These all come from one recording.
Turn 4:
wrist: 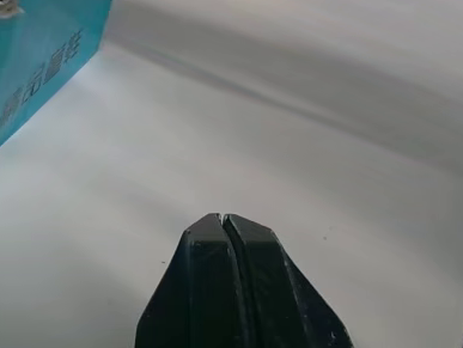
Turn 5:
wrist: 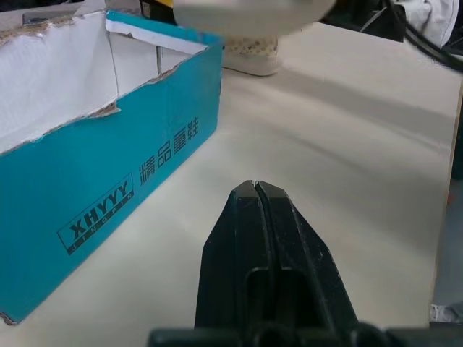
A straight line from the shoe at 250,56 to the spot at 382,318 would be 0.350 metres long.
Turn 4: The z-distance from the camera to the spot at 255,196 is 0.221 metres.
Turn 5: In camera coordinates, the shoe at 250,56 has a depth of 0.400 metres.
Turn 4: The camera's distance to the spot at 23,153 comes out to 0.211 metres.
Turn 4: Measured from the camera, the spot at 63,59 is 0.237 metres away.
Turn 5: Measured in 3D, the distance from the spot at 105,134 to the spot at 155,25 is 0.156 metres.
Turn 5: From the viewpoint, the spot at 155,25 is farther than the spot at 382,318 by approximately 0.098 metres.
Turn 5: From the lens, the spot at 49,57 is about 0.247 metres away.
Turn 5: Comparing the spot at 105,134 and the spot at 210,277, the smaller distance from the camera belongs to the spot at 210,277.
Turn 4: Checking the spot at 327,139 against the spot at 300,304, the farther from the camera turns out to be the spot at 327,139.
